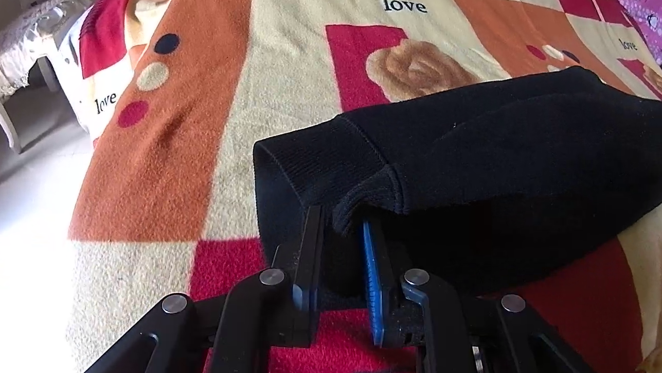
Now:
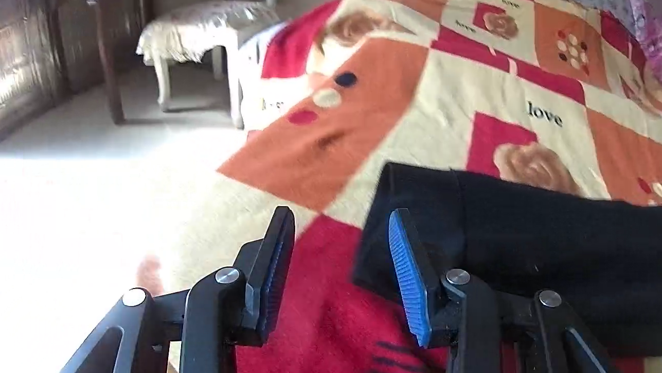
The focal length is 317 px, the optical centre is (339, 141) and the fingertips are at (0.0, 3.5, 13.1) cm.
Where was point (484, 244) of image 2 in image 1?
[424, 194]
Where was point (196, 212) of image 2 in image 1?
[74, 308]
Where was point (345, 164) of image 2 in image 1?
[200, 155]
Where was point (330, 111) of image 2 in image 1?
[160, 91]
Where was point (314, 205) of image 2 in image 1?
[188, 233]
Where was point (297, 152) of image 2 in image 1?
[141, 166]
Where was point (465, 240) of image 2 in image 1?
[402, 199]
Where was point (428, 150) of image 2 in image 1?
[289, 92]
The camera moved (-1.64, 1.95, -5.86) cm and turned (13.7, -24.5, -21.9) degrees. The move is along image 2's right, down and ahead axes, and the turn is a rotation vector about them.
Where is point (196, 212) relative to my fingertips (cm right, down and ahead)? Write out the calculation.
Same point in image 1: (74, 308)
Lens distortion: large, but it mostly cancels out here
With the camera's turn undone = (74, 308) rotated by (-13.7, 24.5, 21.9) degrees = (188, 281)
Shift in y = 281 - 212 = 69 px
Pixels from centre = 281 - 141 = 140 px
Depth = (focal length * move down - pixels from centre * move ahead) / shift = (317 * 1.95 - 140 * (-5.86)) / 69 = (618.15 - (-820.4)) / 69 = 1438.55 / 69 = 20.8 cm
Right of the camera ≈ -10.4 cm
Down from the camera ≈ 5.1 cm
Offset = (right, down, depth) - fingertips = (-10.4, 5.1, 20.8) - (0.0, 3.5, 13.1) = (-10.4, 1.6, 7.7) cm
Between the fingers? no
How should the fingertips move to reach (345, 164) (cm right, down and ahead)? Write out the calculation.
Same point in image 1: (200, 155)
Lens distortion: small
With the camera's turn undone = (200, 155) rotated by (-13.7, 24.5, 21.9) degrees = (330, 202)
Shift in y = 202 - 164 = 38 px
Pixels from centre = 202 - 141 = 61 px
Depth = (focal length * move down - pixels from centre * move ahead) / shift = (317 * 1.95 - 61 * (-5.86)) / 38 = (618.15 - (-357.46)) / 38 = 975.61 / 38 = 25.7 cm
Right of the camera = (x - centre x) * depth / focal length = (345 - 339) * 25.7 / 317 = 0.5 cm
Down from the camera = (y - centre y) * depth / focal length = (164 - 141) * 25.7 / 317 = 1.9 cm
Offset = (right, down, depth) - fingertips = (0.5, 1.9, 25.7) - (0.0, 3.5, 13.1) = (0.5, -1.6, 12.6) cm
Between the fingers? no
